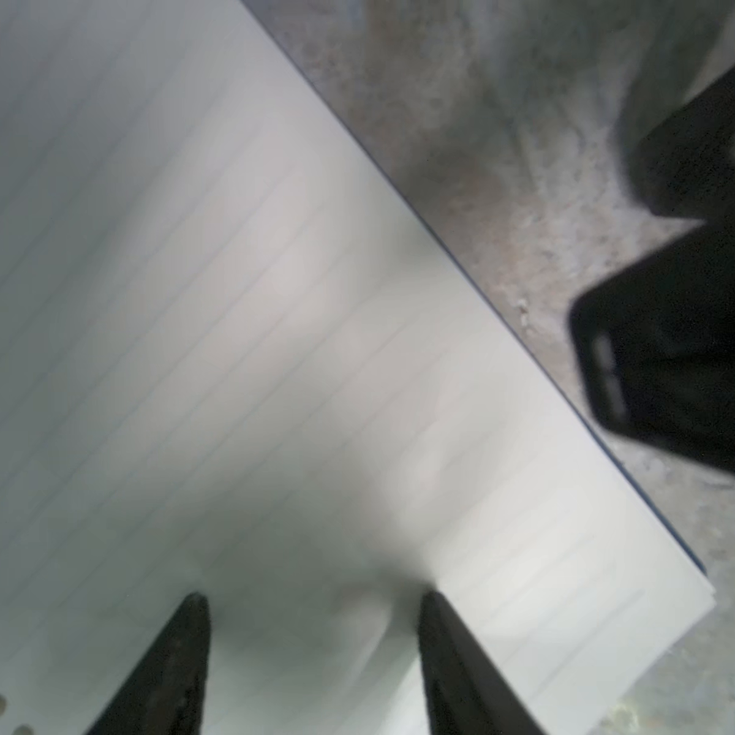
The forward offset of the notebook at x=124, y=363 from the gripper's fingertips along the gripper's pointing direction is 18 millimeters.
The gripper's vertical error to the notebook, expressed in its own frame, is 50 millimeters up.
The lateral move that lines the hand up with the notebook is 41 millimeters to the left.
